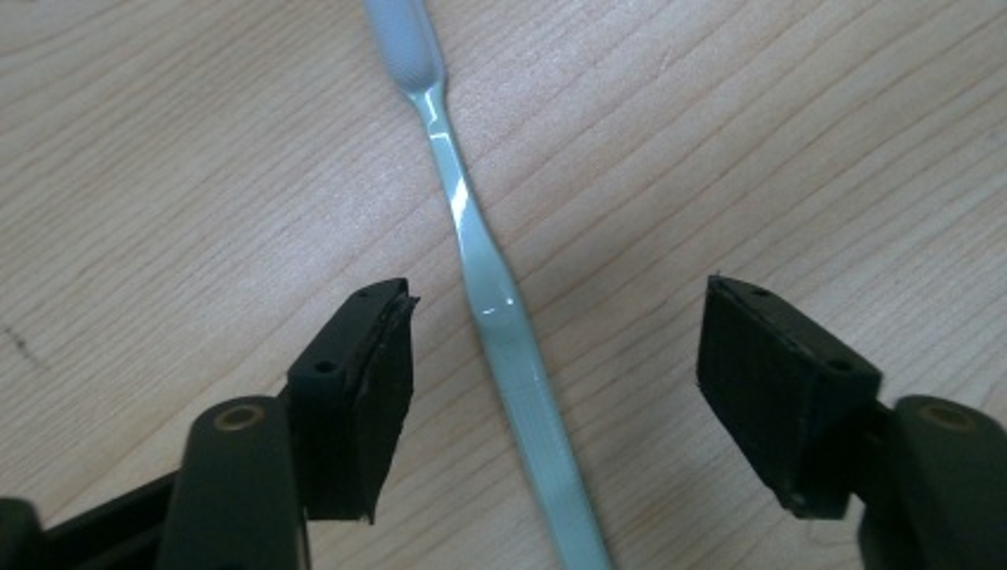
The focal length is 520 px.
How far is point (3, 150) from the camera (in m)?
0.131
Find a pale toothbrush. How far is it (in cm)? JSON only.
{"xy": [499, 321], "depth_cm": 12.9}
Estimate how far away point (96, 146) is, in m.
0.130
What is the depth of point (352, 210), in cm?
12.9
